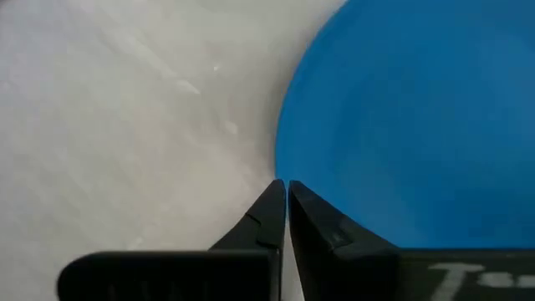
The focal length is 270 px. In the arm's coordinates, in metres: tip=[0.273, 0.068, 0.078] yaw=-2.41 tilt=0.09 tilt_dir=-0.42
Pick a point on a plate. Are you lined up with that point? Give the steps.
Plate: at (419, 117)
Spot straight below the gripper: (285, 140)
Error right in the picture ≈ 0.095 m
Error up in the picture ≈ 0.016 m
Picture right, in the arm's axes = (cos(yaw), sin(yaw)) = (cos(-2.41), sin(-2.41)) = (-0.744, -0.668)
Picture up, in the arm's axes = (-sin(yaw), cos(yaw)) = (0.668, -0.744)
Move = error right × picture right + error up × picture up = 0.095 × (-0.744, -0.668) + 0.016 × (0.668, -0.744) = (-0.060, -0.075) m
Goal = tip + move = (0.273, 0.068) + (-0.060, -0.075) = (0.213, -0.007) m
Distance to move = √((-0.060)² + (-0.075)²) = 0.096 m
Lined up (within 0.02 m)? 0.096 ≥ 0.02, so no
